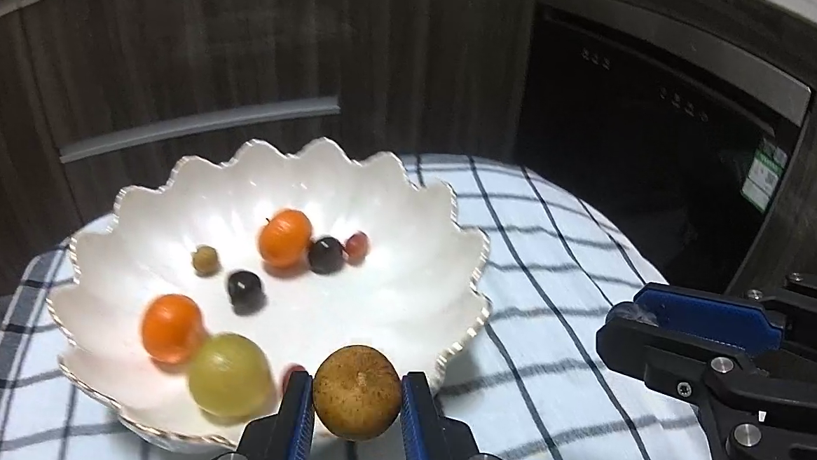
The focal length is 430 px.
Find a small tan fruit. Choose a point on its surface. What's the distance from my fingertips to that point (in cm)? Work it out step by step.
Where the fingertips would meet: pixel (356, 388), depth ≈ 13.1 cm
Small tan fruit: pixel (355, 391), depth ≈ 11.0 cm
Ahead = object depth - fingertip depth = 11.0 - 13.1 = -2.1 cm
Right of the fingertips ≈ 0.0 cm
Down from the fingertips ≈ -0.5 cm
Straight-line distance = √(ahead² + right² + down²) = √((-2.1)² + 0.0² + (-0.5)²) = 2.2 cm
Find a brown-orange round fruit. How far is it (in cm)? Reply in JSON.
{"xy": [172, 331], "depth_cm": 24.2}
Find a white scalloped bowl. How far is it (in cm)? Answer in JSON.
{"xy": [414, 302], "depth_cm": 29.8}
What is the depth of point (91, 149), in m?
0.713
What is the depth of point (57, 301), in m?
0.221
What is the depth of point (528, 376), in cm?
26.4
